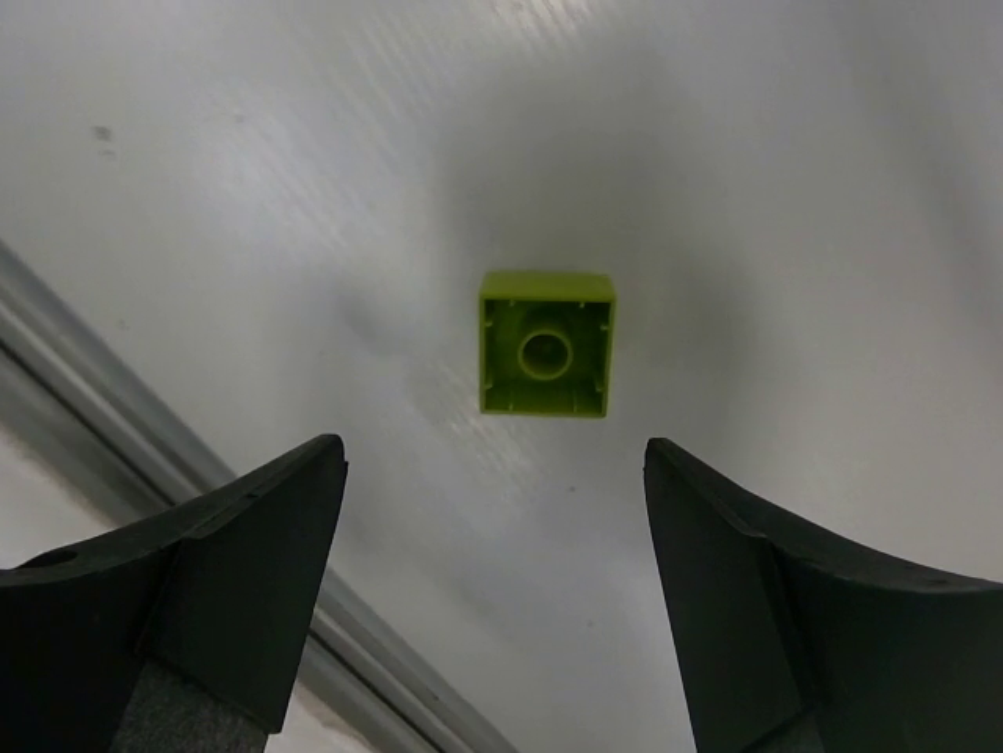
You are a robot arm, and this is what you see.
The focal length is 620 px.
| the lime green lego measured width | 3.1 cm |
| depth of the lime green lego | 14.6 cm |
